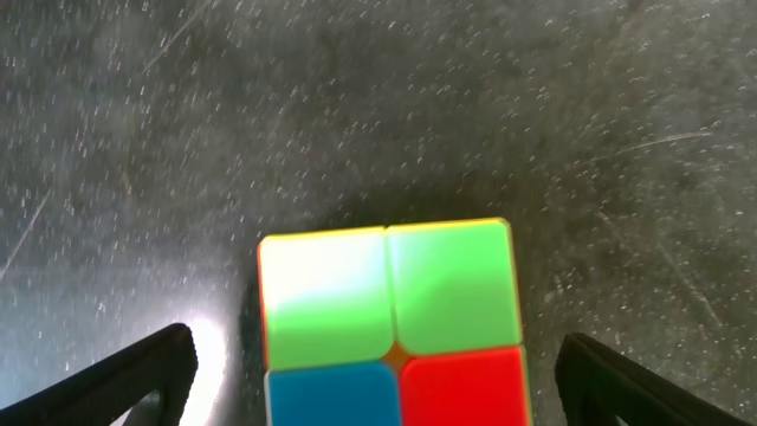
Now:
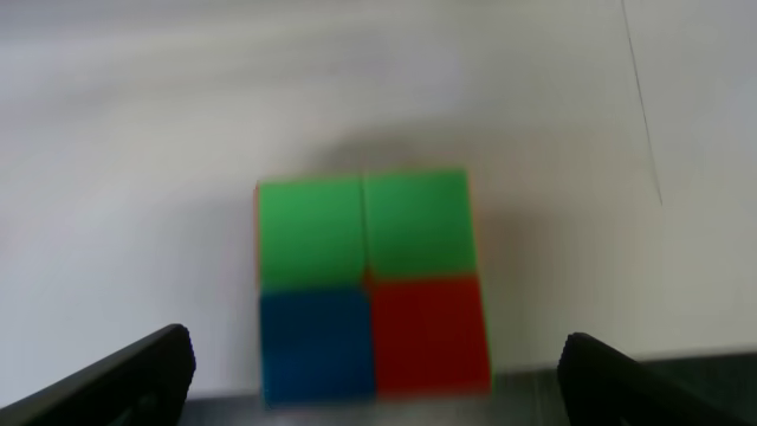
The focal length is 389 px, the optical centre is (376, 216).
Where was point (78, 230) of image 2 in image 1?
out of view
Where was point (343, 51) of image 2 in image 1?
out of view
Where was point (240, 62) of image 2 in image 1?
out of view
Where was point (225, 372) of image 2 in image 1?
out of view
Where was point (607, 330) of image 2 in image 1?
out of view
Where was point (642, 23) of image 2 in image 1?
out of view
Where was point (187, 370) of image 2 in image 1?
on the gripper
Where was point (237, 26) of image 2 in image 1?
out of view
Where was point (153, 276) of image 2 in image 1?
out of view
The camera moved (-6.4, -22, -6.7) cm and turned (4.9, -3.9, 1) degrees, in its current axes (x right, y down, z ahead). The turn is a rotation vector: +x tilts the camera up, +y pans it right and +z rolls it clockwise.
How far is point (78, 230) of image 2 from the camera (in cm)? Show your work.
Match in image 1: out of view, so can't triangulate
Depth by eye ≈ 14.7 cm
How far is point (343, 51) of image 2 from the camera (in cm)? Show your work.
Match in image 1: out of view, so can't triangulate
Depth by eye ≈ 15.8 cm
